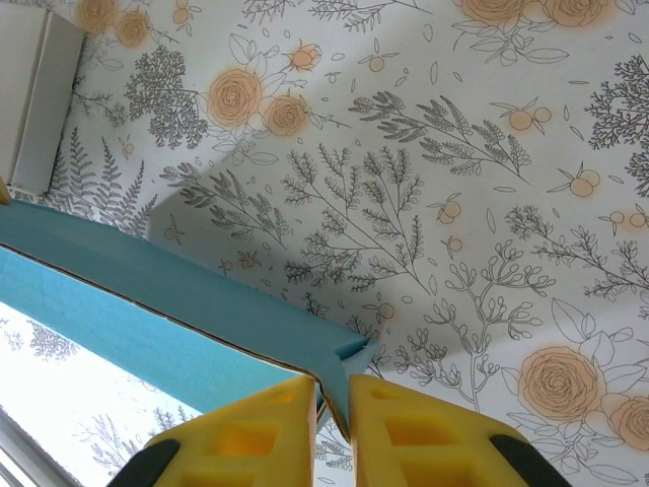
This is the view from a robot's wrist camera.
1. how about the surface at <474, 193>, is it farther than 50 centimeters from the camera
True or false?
False
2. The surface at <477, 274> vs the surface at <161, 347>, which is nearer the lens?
The surface at <161, 347> is closest.
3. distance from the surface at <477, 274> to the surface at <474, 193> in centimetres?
They're about 5 centimeters apart.
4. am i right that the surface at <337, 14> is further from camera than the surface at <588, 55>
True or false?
True
